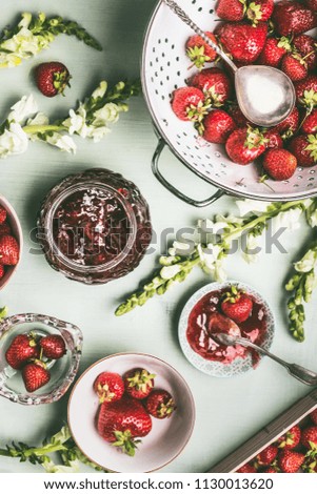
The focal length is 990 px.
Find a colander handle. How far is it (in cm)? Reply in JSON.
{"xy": [172, 186], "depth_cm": 98.8}
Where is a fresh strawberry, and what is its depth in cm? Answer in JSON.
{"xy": [123, 424], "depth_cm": 102.3}
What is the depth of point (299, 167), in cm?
99.6
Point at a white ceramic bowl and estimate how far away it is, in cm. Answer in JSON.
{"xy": [160, 431], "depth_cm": 105.4}
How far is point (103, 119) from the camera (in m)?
1.011
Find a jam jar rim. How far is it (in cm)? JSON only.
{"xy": [65, 196], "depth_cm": 98.7}
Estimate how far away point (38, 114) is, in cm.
101.7
